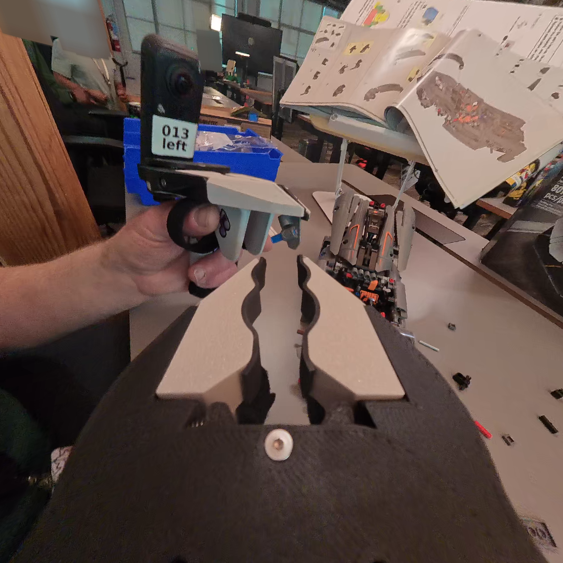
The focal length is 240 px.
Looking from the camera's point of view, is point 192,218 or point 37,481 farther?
point 37,481

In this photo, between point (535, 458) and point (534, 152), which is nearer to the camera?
point (535, 458)

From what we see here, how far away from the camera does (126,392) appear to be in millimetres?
63

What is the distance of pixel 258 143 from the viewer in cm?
48.5

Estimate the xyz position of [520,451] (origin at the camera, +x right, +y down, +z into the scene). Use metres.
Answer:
(0.228, 0.161, 0.225)

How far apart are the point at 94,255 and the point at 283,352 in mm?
210

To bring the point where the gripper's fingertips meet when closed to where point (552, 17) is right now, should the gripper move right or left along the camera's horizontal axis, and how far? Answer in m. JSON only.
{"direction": "right", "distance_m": 0.436}

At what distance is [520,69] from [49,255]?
102.8 centimetres

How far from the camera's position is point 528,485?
0.205 meters

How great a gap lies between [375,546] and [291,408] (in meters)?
0.201

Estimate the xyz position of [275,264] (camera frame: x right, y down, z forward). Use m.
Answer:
(-0.010, -0.028, 0.381)

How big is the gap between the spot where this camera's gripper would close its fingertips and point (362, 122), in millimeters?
417

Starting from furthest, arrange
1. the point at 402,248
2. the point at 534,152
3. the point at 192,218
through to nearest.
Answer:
the point at 534,152 → the point at 402,248 → the point at 192,218

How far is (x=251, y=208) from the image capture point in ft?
0.480

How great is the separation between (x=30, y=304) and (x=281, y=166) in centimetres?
69.3

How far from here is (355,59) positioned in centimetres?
46.0

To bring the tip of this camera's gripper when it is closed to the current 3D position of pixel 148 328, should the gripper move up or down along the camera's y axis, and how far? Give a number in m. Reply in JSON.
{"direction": "down", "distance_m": 0.067}

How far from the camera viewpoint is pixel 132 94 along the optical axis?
1.387 m

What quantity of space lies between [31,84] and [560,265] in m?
1.015

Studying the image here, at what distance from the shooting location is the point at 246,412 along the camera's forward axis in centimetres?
21.3

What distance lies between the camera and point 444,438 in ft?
0.178

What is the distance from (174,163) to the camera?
7.38 inches

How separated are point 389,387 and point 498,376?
0.330m

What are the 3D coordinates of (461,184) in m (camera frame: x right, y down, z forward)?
(0.283, -0.153, 0.370)

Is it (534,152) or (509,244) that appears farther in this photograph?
(509,244)

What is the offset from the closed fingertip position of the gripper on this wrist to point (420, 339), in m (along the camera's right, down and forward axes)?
(0.182, 0.091, 0.158)

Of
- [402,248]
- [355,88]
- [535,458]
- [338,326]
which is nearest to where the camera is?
[338,326]
